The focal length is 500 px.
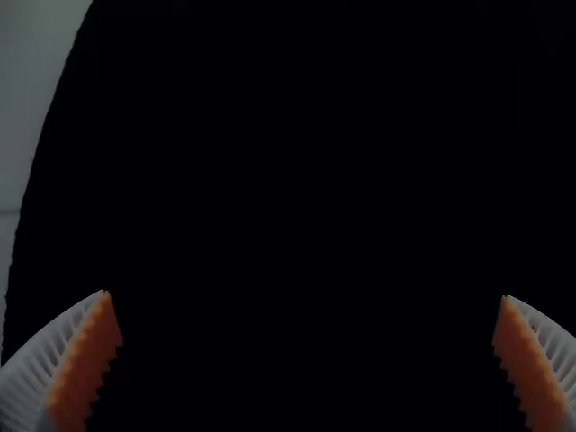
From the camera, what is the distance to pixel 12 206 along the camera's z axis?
0.266 m

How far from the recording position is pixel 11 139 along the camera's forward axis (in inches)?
11.70

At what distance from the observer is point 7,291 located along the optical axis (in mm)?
226

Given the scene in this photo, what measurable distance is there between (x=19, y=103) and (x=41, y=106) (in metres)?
0.029

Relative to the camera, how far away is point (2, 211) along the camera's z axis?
0.866 ft

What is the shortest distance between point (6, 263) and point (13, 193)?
5.3 centimetres

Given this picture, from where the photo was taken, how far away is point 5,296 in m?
0.226

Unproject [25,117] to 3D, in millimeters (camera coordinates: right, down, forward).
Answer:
(-216, -82, 310)

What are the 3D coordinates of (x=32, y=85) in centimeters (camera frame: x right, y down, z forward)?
(-22.7, -11.5, 33.0)

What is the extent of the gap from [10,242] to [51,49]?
0.660ft

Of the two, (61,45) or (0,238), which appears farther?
(61,45)

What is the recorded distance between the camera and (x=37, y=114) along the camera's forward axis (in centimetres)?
31.0

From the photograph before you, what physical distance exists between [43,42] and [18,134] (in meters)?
0.122

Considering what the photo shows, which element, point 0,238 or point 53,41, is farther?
point 53,41

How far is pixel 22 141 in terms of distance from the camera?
29.6cm

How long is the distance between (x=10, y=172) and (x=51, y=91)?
8.0 cm

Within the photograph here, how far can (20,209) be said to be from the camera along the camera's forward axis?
0.263 m

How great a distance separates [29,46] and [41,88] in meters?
0.085

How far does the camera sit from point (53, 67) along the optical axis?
0.339 m

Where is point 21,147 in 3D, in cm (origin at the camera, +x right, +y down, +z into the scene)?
(-20.7, -5.6, 29.3)
